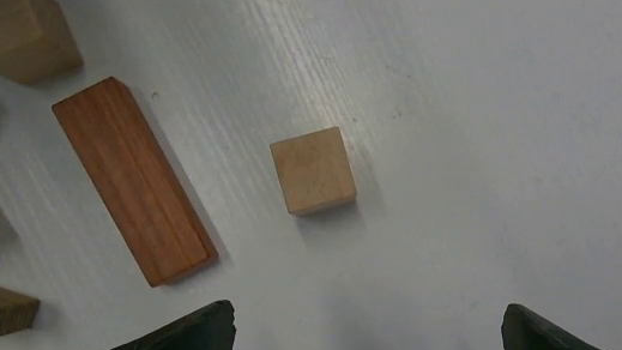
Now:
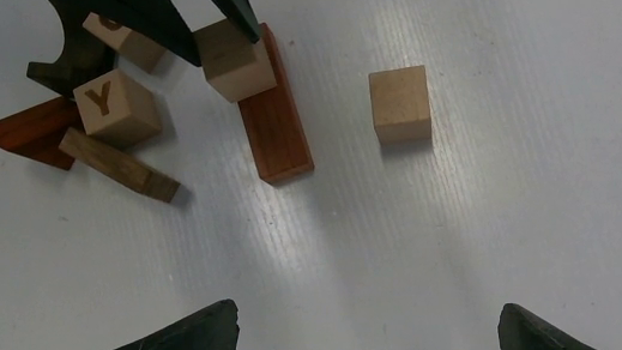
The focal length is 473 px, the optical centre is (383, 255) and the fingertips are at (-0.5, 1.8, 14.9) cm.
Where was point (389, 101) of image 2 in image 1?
[303, 178]
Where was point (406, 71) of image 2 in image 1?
[317, 136]
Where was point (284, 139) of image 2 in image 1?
[174, 234]
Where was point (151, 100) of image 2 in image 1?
out of view
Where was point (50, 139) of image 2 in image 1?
out of view
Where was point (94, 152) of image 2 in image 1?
out of view
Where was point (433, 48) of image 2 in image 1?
[340, 88]
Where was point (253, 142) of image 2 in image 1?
[132, 242]
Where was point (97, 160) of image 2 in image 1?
out of view
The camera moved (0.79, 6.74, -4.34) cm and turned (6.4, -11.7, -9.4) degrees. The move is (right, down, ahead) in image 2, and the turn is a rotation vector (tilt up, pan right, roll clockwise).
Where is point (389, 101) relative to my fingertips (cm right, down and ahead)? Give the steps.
In image 1: (303, 178)
Lens distortion: small
With the camera's turn undone = (303, 178) rotated by (-6.4, 11.7, 9.4) degrees = (409, 228)
Disparity in y = 228 - 101 = 127 px
Pixels from centre = 228 - 255 = -27 px
Depth = (focal length * move down - pixels from centre * move ahead) / disparity = (473 * 6.74 - (-27) * (-4.34)) / 127 = (3188.02 - 117.18) / 127 = 3070.84 / 127 = 24.2 cm
Right of the camera = (x - centre x) * depth / focal length = (389 - 383) * 24.2 / 473 = 0.3 cm
Down from the camera = (y - centre y) * depth / focal length = (101 - 255) * 24.2 / 473 = -7.9 cm
Offset = (right, down, depth) - fingertips = (0.3, -7.9, 24.2) - (-0.5, 1.8, 14.9) = (0.8, -9.7, 9.3) cm
Would closing now pinch that exact spot? no
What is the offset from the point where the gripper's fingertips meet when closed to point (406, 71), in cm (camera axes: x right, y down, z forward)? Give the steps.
In image 1: (317, 136)
Lens distortion: small
With the camera's turn undone = (317, 136) rotated by (-6.4, 11.7, 9.4) degrees = (430, 190)
Disparity in y = 190 - 71 = 119 px
Pixels from centre = 190 - 255 = -65 px
Depth = (focal length * move down - pixels from centre * move ahead) / disparity = (473 * 6.74 - (-65) * (-4.34)) / 119 = (3188.02 - 282.1) / 119 = 2905.92 / 119 = 24.4 cm
Right of the camera = (x - centre x) * depth / focal length = (406 - 383) * 24.4 / 473 = 1.2 cm
Down from the camera = (y - centre y) * depth / focal length = (71 - 255) * 24.4 / 473 = -9.5 cm
Offset = (right, down, depth) - fingertips = (1.2, -9.5, 24.4) - (-0.5, 1.8, 14.9) = (1.7, -11.3, 9.5) cm
Would closing now pinch that exact spot? no
